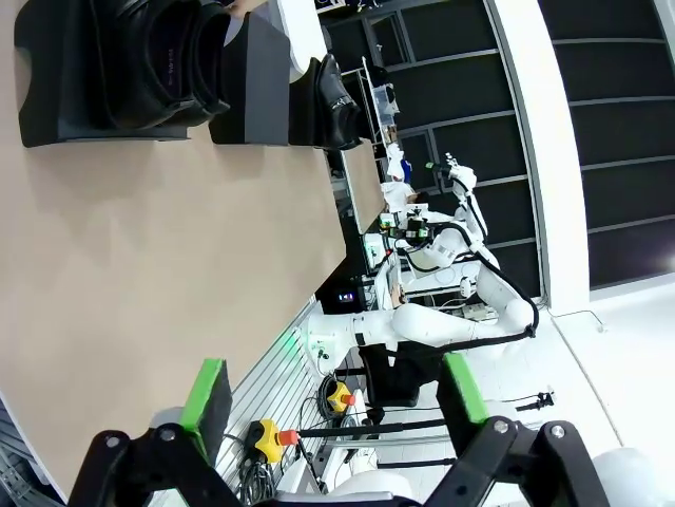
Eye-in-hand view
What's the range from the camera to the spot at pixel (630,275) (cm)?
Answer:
357.8 cm.
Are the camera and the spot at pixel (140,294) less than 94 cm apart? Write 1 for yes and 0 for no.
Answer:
1
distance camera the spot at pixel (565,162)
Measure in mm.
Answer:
3609 mm.
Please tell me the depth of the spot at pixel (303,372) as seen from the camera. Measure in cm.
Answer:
115.5 cm.
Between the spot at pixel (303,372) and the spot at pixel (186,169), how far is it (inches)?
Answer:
31.2 in.
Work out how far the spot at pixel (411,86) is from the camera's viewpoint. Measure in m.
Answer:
4.261 m.
